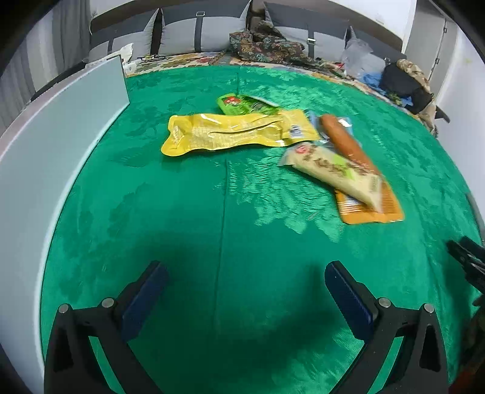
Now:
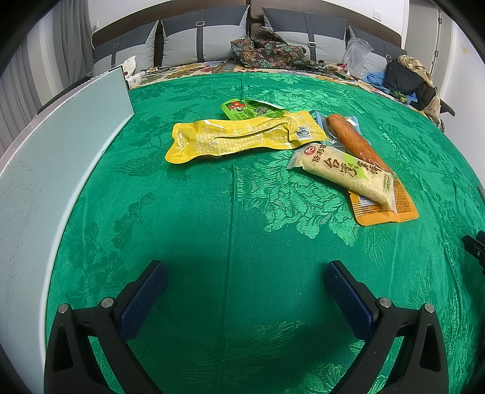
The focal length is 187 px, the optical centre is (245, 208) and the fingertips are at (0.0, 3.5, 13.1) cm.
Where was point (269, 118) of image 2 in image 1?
[263, 115]
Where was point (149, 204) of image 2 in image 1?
[144, 194]
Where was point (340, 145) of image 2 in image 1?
[331, 145]
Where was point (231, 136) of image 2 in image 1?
[226, 132]
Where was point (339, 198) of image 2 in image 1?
[326, 197]
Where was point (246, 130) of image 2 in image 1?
[240, 126]
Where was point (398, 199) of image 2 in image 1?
[384, 200]
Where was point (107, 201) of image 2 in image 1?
[102, 191]
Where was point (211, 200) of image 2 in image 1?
[204, 193]
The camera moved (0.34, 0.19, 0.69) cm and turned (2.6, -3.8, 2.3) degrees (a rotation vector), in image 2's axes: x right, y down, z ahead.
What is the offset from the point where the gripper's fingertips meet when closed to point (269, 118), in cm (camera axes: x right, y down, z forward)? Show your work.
Same point in image 1: (263, 115)
Lens distortion: small
Corrected for the turn = (263, 115) rotated by (-2.6, 3.8, -2.3) degrees = (272, 124)
Parallax in y = 124 - 118 = 6 px, too small to triangulate
Depth ≈ 18.7 cm
Right of the camera ≈ 2.6 cm
Down from the camera ≈ -9.9 cm
Offset = (right, down, depth) - fingertips = (2.6, -9.9, 18.7) - (0.0, 3.5, 13.1) = (2.6, -13.4, 5.6) cm
Would closing now pinch that exact spot? no
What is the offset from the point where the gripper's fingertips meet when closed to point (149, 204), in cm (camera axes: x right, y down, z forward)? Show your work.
Same point in image 1: (144, 194)
Lens distortion: too large to triangulate
Depth ≈ 14.4 cm
Right of the camera ≈ -8.2 cm
Down from the camera ≈ -0.4 cm
Offset = (right, down, depth) - fingertips = (-8.2, -0.4, 14.4) - (0.0, 3.5, 13.1) = (-8.2, -3.9, 1.3) cm
Would closing now pinch that exact spot? no
